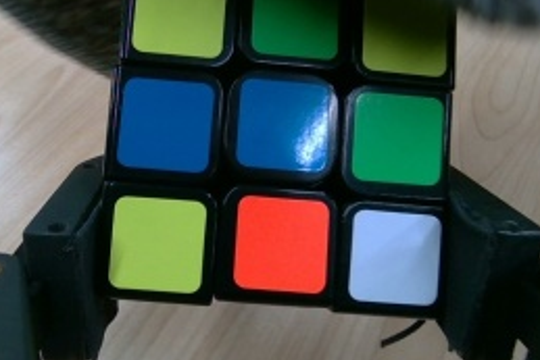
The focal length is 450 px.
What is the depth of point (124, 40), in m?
0.085
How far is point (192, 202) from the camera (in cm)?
8.3
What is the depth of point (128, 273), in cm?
8.3
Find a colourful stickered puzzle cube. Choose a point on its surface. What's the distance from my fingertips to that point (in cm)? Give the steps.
Where the fingertips would meet: pixel (253, 202), depth ≈ 11.2 cm
Colourful stickered puzzle cube: pixel (286, 140), depth ≈ 8.4 cm
Forward = object depth − fingertip depth = 8.4 − 11.2 = -2.8 cm
Right of the fingertips ≈ 0.4 cm
Down from the fingertips ≈ -1.3 cm
Total distance = √(forward² + right² + down²) = √((-2.8)² + 0.4² + (-1.3)²) = 3.1 cm
